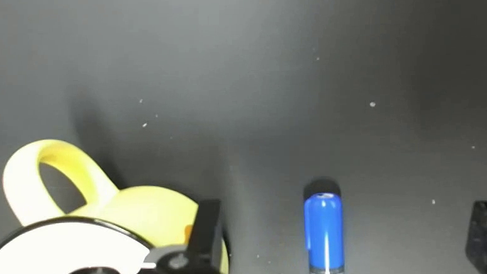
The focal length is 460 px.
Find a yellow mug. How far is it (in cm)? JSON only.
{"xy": [151, 210], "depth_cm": 21.4}
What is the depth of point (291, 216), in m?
0.251
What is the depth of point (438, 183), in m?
0.240
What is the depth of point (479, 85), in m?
0.230
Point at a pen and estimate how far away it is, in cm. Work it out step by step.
Pixel: (322, 191)
Endpoints: (308, 251), (343, 250)
Size in pixels = √((343 - 308)² + (251 - 250)²) = 35 px
Physical size ≈ 1.8 cm
Distance = focal length · physical size / size in pixels = 460 · 1.8 / 35 = 23.7 cm
